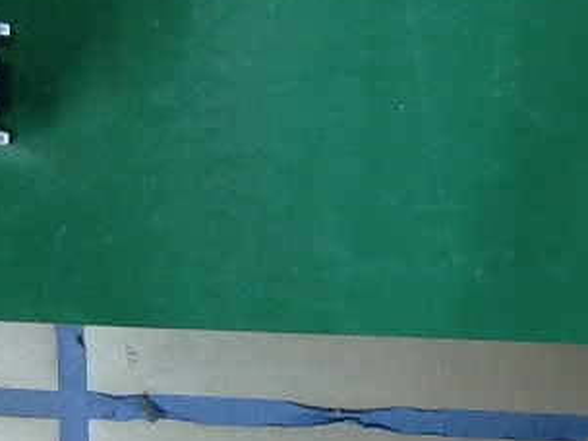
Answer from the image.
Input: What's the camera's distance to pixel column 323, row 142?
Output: 21.7cm
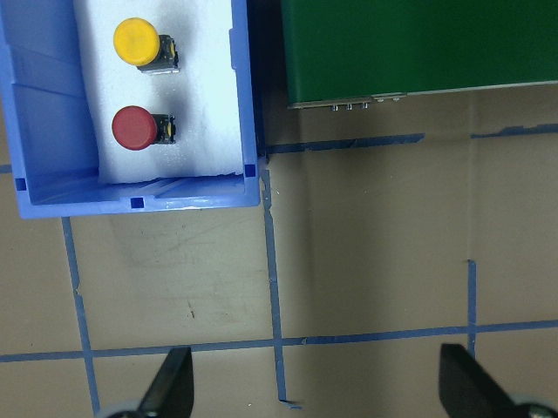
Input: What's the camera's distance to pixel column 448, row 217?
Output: 47.7cm
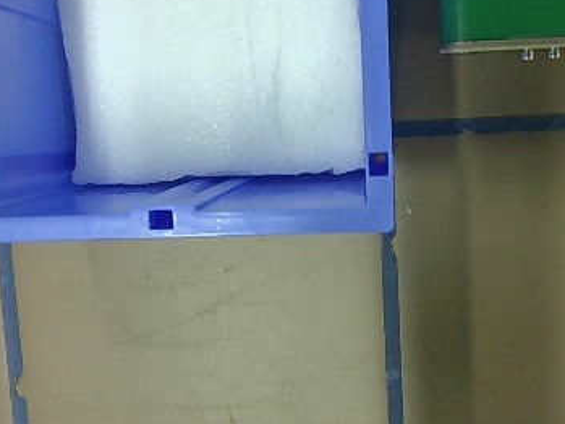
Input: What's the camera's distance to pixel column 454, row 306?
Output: 46.4cm
